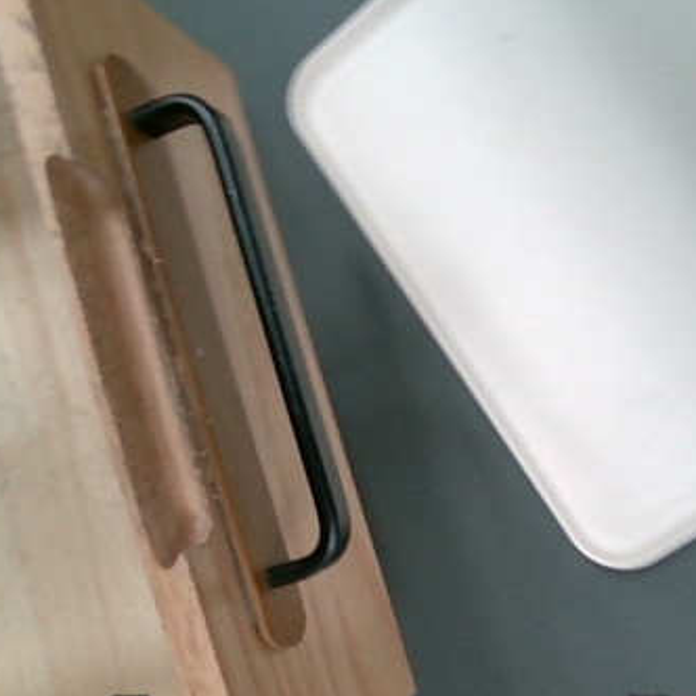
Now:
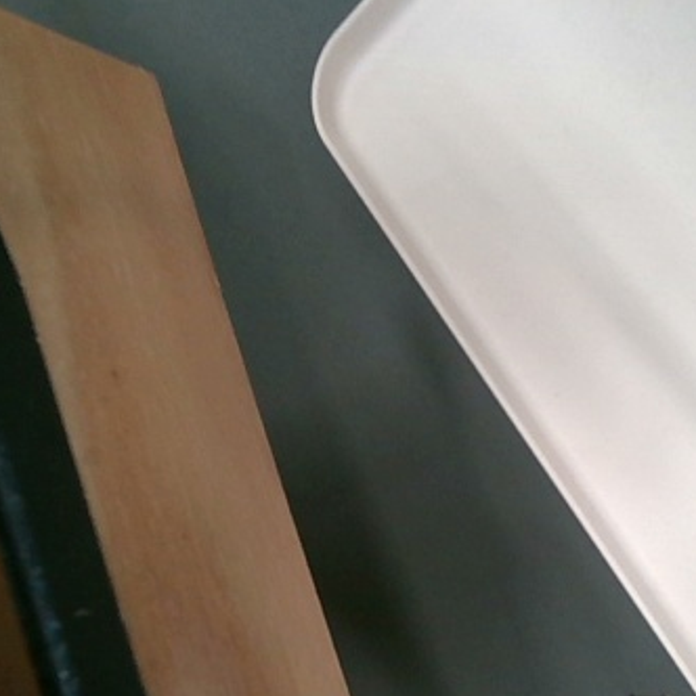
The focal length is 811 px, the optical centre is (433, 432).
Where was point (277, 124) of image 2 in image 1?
[261, 118]
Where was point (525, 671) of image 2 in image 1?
[433, 506]
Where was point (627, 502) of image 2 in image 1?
[504, 380]
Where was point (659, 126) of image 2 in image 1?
[527, 134]
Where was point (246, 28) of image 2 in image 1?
[240, 49]
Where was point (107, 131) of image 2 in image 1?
[215, 96]
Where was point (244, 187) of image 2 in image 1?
hidden
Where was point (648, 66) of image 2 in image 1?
[521, 95]
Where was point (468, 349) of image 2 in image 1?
[398, 278]
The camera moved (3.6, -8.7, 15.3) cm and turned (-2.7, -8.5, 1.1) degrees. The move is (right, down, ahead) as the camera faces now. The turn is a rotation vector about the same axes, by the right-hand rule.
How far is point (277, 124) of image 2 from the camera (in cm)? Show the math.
Match in image 1: (261, 118)
Lens distortion: small
With the camera's turn undone = (261, 118) rotated by (2.7, 8.5, -1.1) degrees = (375, 82)
Shift in x = 375 − 277 = 98 px
Pixels from centre = 375 − 433 = -58 px
Depth = (focal length × move right − pixels from centre × move ahead) ÷ shift = (811 × 3.6 − (-58) × 15.3) ÷ 98 = (2919.6 − (-887.4)) ÷ 98 = 3807 ÷ 98 = 38.8 cm
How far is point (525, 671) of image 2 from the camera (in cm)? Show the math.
Match in image 1: (433, 506)
Lens distortion: small
With the camera's turn undone = (433, 506) rotated by (2.7, 8.5, -1.1) degrees = (555, 467)
Shift in y = 467 − 671 = -204 px
Pixels from centre = 467 − 432 = 35 px
Depth = (focal length × move down − pixels from centre × move ahead) ÷ shift = (811 × (-8.7) − 35 × 15.3) ÷ (-204) = (-7055.7 − 535.5) ÷ (-204) = -7591.2 ÷ (-204) = 37.2 cm
